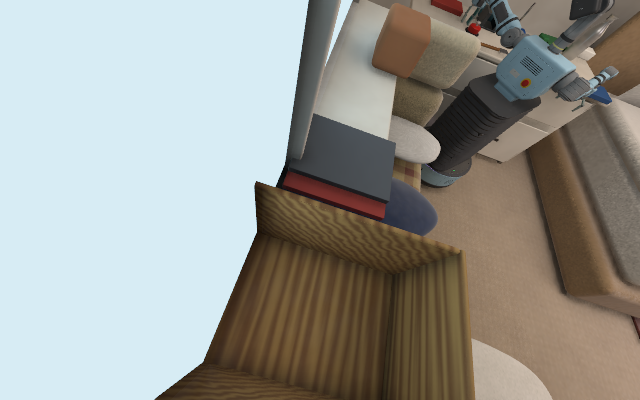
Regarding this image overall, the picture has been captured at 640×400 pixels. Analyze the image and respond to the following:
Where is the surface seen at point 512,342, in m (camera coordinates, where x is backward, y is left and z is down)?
(-1.521, -1.267, 0.938)

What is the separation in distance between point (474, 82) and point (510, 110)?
254mm

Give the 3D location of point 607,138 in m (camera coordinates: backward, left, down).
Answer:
(-1.887, -2.348, -0.502)

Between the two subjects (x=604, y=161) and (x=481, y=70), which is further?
(x=604, y=161)

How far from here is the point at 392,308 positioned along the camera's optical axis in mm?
490

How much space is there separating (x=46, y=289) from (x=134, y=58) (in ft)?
0.271

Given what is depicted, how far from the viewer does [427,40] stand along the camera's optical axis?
2.557ft

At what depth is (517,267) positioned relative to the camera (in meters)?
1.796

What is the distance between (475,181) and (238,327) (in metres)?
2.352

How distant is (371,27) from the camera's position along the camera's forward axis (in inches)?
40.97

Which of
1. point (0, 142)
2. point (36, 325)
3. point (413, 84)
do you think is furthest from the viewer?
point (413, 84)

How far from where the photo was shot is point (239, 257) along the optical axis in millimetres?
398

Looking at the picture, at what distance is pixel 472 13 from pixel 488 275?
6.552ft

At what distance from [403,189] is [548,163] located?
207.4 cm

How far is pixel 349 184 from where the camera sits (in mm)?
562

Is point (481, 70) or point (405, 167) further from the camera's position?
point (481, 70)

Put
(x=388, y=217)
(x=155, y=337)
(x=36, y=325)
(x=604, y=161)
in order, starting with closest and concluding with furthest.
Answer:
1. (x=36, y=325)
2. (x=155, y=337)
3. (x=388, y=217)
4. (x=604, y=161)

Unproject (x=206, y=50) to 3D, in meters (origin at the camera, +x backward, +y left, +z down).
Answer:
(-0.118, 0.058, -0.076)

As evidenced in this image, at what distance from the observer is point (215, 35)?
0.397 ft

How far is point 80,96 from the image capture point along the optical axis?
0.067 meters

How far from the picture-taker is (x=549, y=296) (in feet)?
5.717

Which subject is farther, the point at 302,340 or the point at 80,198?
the point at 302,340

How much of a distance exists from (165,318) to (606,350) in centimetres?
278.9
